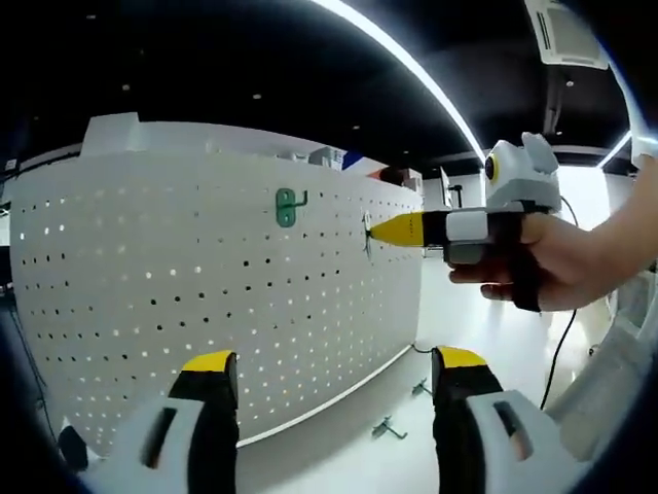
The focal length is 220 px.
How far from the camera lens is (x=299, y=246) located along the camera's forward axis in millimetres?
256

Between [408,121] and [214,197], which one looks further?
[408,121]

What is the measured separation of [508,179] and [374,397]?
37.4 cm

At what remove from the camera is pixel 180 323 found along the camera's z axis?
0.165 meters

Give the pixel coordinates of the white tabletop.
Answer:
(349, 453)

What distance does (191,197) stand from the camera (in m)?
0.169

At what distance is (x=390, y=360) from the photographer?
42.2cm

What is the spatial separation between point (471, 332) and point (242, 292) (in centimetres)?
59.2

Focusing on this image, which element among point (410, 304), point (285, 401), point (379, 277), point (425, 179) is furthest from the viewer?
point (425, 179)

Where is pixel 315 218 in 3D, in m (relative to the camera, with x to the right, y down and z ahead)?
(-0.021, -0.041, 0.269)

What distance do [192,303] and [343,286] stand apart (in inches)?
7.98

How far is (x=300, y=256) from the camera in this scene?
0.258m

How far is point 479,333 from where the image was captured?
47.3 centimetres

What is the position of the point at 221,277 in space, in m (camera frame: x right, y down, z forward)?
(-0.110, 0.026, 0.196)

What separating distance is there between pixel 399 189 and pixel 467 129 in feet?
10.837

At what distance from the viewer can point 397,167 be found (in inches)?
181.53

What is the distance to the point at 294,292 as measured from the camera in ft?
0.836

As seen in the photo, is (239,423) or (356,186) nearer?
(239,423)
